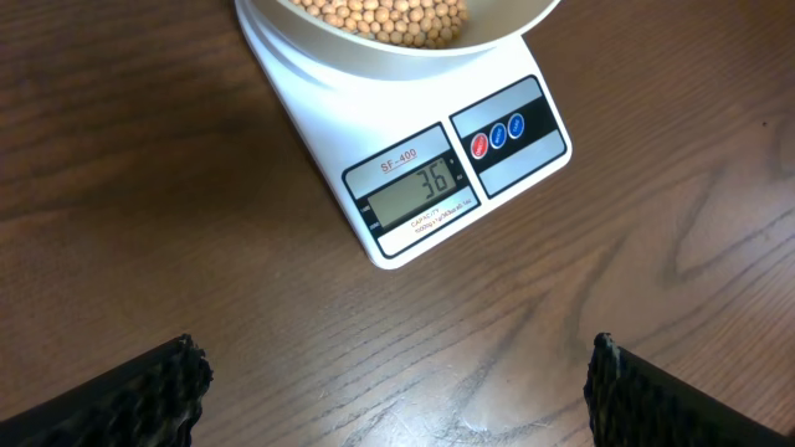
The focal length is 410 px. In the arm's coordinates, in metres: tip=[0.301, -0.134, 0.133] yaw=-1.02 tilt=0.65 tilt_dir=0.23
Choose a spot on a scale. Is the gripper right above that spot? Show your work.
Scale: pixel (431, 147)
Going straight down, the gripper lands at: (340, 318)
Error right in the picture ≈ 0.046 m
Error up in the picture ≈ 0.098 m
Picture right, in the arm's axes = (cos(yaw), sin(yaw)) = (cos(-1.02), sin(-1.02)) = (0.523, -0.852)
Picture up, in the arm's axes = (-sin(yaw), cos(yaw)) = (0.852, 0.523)
Move = error right × picture right + error up × picture up = 0.046 × (0.523, -0.852) + 0.098 × (0.852, 0.523) = (0.108, 0.012) m
New position = tip + move = (0.301, -0.134) + (0.108, 0.012) = (0.409, -0.122) m
Distance to move = √(0.108² + 0.012²) = 0.109 m
Lined up (within 0.02 m)? 0.109 ≥ 0.02, so no
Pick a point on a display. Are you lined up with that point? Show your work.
Display: pixel (429, 184)
Going straight down, the gripper lands at: (340, 318)
Error right in the picture ≈ 0.046 m
Error up in the picture ≈ 0.077 m
Picture right, in the arm's axes = (cos(yaw), sin(yaw)) = (cos(-1.02), sin(-1.02)) = (0.523, -0.852)
Picture up, in the arm's axes = (-sin(yaw), cos(yaw)) = (0.852, 0.523)
Move = error right × picture right + error up × picture up = 0.046 × (0.523, -0.852) + 0.077 × (0.852, 0.523) = (0.090, 0.001) m
New position = tip + move = (0.301, -0.134) + (0.090, 0.001) = (0.391, -0.133) m
Distance to move = √(0.090² + 0.001²) = 0.090 m
Lined up (within 0.02 m)? 0.090 ≥ 0.02, so no
